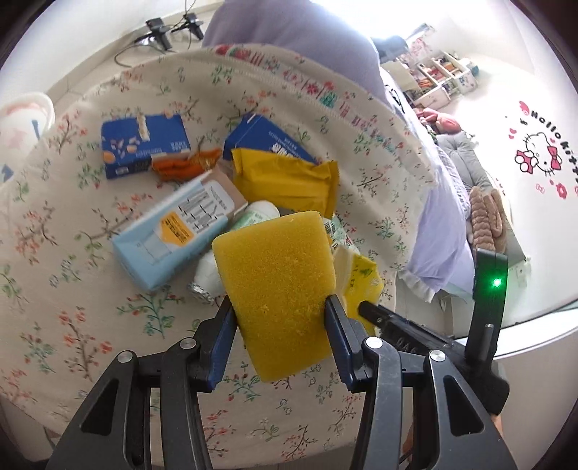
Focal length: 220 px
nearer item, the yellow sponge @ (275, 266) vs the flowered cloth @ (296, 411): the yellow sponge
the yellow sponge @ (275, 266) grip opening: 52 mm
